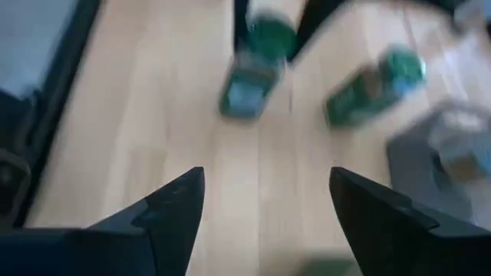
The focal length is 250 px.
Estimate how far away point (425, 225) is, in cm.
6.0
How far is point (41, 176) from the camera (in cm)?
20.6
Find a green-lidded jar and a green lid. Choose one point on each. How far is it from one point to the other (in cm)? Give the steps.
Green-lidded jar: at (386, 80), depth ≈ 22.7 cm
Green lid: at (271, 37), depth ≈ 19.0 cm
Gap in the image plane ≈ 11.1 cm
Depth gap = 22.7 - 19.0 = 3.7 cm
Straight-line distance = √(gap in the image plane² + depth gap²) = √(11.1² + 3.7²) = 11.7 cm
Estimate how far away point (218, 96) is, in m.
0.284
